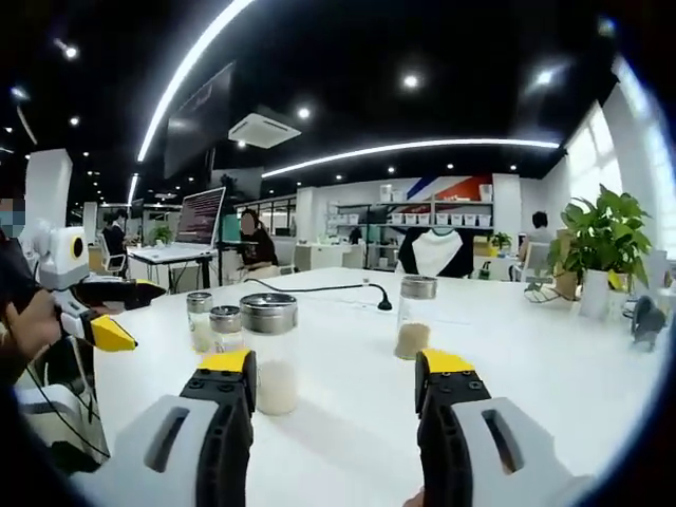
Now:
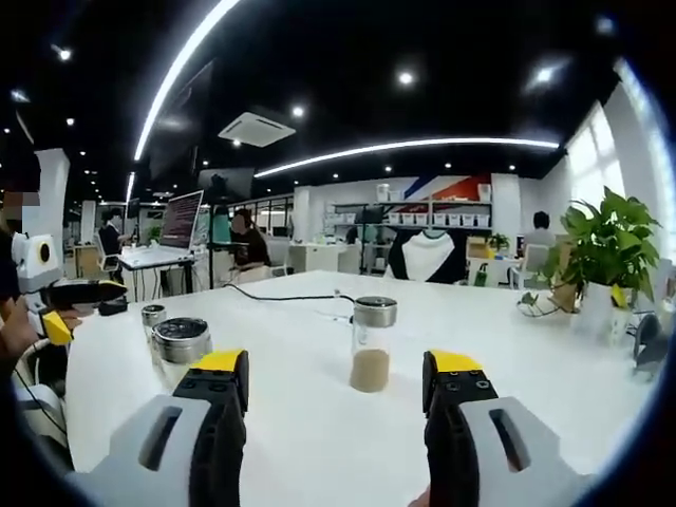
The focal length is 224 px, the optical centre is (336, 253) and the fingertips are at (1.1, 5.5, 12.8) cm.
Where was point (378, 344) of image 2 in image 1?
[418, 319]
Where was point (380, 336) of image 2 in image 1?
[420, 312]
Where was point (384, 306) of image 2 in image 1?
[430, 281]
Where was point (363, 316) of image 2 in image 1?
[410, 289]
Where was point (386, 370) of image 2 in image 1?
[423, 344]
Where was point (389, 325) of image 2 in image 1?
[431, 298]
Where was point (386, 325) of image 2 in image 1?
[429, 297]
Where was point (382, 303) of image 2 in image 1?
[427, 279]
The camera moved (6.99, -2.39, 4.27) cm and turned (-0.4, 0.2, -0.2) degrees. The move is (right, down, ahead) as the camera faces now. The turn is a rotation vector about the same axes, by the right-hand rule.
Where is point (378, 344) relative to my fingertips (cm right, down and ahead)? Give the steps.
Same point in image 1: (418, 319)
Lens distortion: too large to triangulate
Depth ~ 25.0 cm
Right of the camera ~ 5.1 cm
Down from the camera ~ 11.1 cm
From the fingertips = (right, down, depth) - fingertips = (5.1, 11.1, 25.0) - (1.1, 5.5, 12.8) = (4.0, 5.6, 12.2) cm
Between the fingers? no
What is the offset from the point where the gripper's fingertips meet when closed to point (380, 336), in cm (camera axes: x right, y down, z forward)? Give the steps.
Same point in image 1: (420, 312)
Lens distortion: too large to triangulate
Depth ~ 24.8 cm
Right of the camera ~ 5.3 cm
Down from the camera ~ 9.9 cm
From the fingertips = (right, down, depth) - fingertips = (5.3, 9.9, 24.8) - (1.1, 5.5, 12.8) = (4.2, 4.4, 12.0) cm
Between the fingers? no
